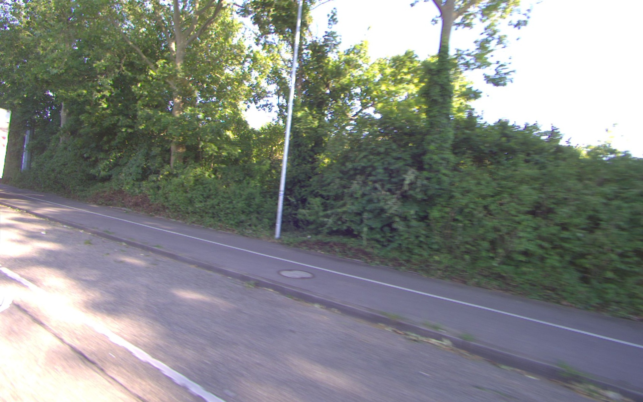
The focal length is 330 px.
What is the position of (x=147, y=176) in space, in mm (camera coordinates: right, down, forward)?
(-9494, -1761, 17854)

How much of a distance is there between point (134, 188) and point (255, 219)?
730cm

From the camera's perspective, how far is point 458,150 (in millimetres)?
9024

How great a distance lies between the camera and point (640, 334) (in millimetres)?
5316

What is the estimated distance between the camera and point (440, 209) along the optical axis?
26.8 feet

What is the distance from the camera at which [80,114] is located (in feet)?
57.7

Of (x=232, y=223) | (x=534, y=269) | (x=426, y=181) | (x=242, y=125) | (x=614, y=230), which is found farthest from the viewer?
(x=242, y=125)

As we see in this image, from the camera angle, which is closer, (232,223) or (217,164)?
(232,223)

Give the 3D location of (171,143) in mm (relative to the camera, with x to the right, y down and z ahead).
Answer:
(-6548, -2766, 14329)

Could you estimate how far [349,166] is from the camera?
971 cm

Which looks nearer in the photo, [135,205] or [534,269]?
[534,269]

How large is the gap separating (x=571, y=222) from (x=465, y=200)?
2057 millimetres

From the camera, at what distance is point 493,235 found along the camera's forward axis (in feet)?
24.1

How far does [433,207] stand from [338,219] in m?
2.72

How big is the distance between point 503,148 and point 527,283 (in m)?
3.51

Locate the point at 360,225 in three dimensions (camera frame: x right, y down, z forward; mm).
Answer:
(1122, 443, 9898)

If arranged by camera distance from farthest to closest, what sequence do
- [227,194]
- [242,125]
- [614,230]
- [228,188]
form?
[242,125]
[228,188]
[227,194]
[614,230]

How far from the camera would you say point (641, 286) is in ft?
21.1

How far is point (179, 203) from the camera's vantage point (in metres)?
13.2

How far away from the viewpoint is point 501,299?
647 cm

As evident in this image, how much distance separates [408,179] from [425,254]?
1847 mm

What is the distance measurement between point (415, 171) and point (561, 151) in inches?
156

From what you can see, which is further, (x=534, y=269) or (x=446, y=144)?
(x=446, y=144)
